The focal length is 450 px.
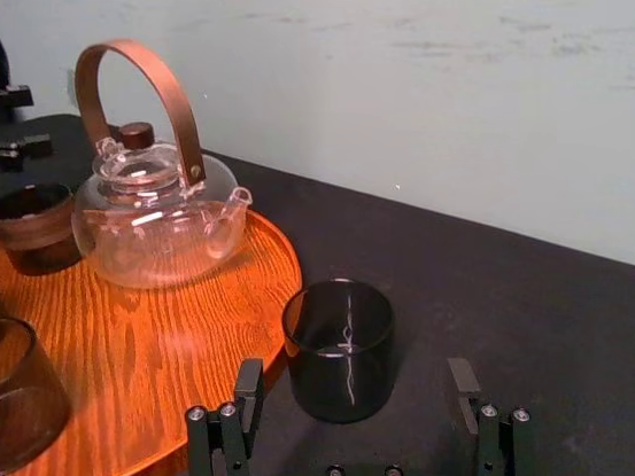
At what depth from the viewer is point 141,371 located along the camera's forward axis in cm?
30.8

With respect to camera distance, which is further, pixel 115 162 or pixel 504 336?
pixel 115 162

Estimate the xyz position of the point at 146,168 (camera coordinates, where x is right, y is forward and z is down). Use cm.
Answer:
(-13.5, 36.2, -5.5)

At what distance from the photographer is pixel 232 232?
1.195ft

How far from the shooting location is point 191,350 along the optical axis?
1.054 ft

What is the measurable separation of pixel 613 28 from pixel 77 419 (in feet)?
1.463

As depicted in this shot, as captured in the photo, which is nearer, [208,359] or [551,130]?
[208,359]

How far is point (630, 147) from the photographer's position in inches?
13.42

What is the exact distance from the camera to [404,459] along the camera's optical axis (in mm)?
242

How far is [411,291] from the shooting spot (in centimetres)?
36.1

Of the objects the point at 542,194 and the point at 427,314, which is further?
the point at 542,194

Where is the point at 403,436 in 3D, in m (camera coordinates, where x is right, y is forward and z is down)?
(0.049, 0.254, 0.113)

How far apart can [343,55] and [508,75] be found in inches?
6.56

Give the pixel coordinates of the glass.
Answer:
(339, 349)

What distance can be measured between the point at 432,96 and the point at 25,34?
0.803 meters

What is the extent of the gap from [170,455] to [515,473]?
176 mm

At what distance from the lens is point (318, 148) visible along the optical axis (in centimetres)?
53.6

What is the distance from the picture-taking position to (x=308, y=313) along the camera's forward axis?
0.287 metres
